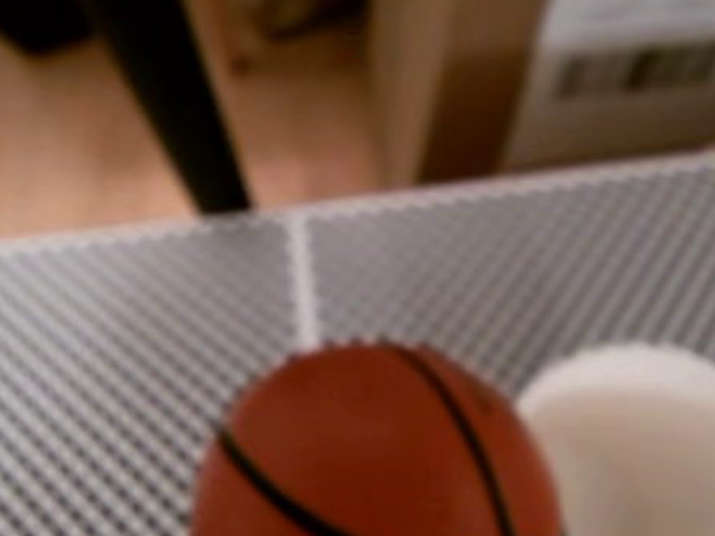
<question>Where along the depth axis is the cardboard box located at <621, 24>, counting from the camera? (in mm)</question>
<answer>376 millimetres</answer>
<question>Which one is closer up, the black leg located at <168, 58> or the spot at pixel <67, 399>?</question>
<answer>the black leg located at <168, 58></answer>
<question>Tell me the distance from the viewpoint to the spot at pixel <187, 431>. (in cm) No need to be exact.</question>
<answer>24 centimetres</answer>
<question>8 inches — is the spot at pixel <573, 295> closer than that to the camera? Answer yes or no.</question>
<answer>no</answer>
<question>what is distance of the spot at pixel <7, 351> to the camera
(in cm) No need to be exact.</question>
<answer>26 centimetres</answer>
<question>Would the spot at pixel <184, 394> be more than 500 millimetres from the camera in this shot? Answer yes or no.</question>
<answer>no</answer>
